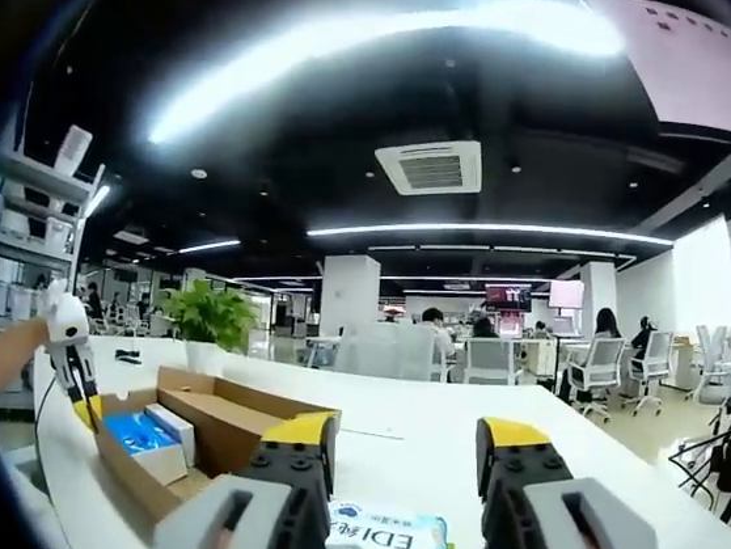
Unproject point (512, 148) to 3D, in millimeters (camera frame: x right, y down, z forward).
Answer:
(1380, -1260, 2206)

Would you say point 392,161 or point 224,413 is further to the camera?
point 392,161

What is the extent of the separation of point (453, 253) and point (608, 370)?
3.397m

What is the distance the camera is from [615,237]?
333.7 centimetres

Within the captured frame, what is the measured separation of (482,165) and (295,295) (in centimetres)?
410.5

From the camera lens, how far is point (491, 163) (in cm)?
250.2

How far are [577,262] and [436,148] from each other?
14.319 feet

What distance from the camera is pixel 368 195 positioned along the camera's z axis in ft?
11.382

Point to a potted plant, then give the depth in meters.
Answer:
(211, 316), 0.801 meters

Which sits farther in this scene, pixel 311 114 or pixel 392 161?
pixel 392 161

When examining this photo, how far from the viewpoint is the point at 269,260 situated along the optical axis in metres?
5.471

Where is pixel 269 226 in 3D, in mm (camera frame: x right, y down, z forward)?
(-1685, -856, 4573)

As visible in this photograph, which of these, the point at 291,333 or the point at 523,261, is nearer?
the point at 523,261

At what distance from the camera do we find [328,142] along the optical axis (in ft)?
8.287

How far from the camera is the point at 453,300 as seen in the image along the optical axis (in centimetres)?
462.0

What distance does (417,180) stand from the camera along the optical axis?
2787mm

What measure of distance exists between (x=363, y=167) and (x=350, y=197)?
0.701 metres

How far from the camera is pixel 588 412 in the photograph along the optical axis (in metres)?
2.189
